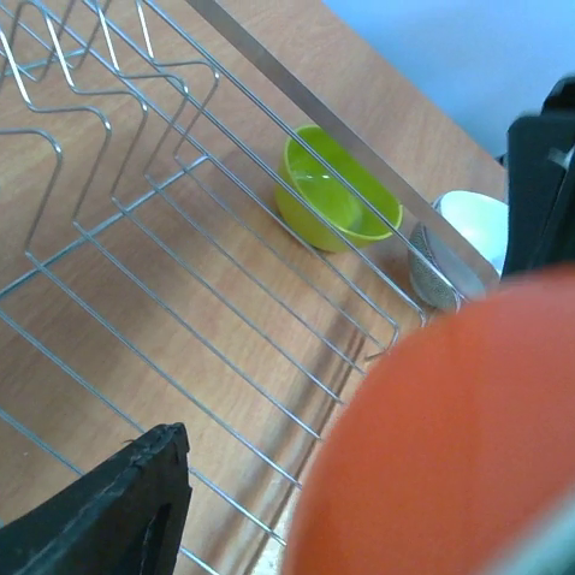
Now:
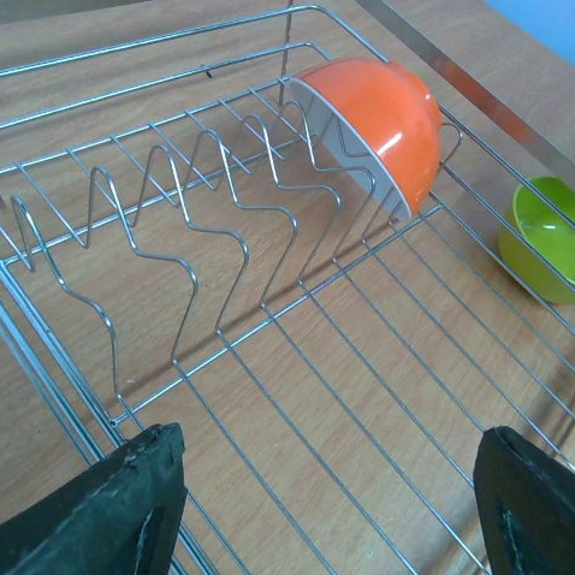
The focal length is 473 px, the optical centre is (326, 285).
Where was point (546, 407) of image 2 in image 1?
[326, 358]
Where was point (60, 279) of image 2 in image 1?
out of view
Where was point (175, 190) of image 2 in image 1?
out of view
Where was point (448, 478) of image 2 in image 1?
[235, 451]
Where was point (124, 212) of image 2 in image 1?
out of view
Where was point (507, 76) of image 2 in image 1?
[271, 23]
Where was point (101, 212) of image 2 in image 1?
out of view
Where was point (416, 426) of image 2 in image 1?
[196, 404]
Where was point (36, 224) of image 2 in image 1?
out of view
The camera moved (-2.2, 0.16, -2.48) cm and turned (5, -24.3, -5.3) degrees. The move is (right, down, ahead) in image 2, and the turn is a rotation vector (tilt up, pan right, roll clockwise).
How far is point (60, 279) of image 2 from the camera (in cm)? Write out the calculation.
Same point in image 1: out of view, so can't triangulate
Depth by eye ≈ 27.6 cm
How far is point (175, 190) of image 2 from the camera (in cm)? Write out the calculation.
Same point in image 1: out of view, so can't triangulate
Depth by eye ≈ 33.8 cm
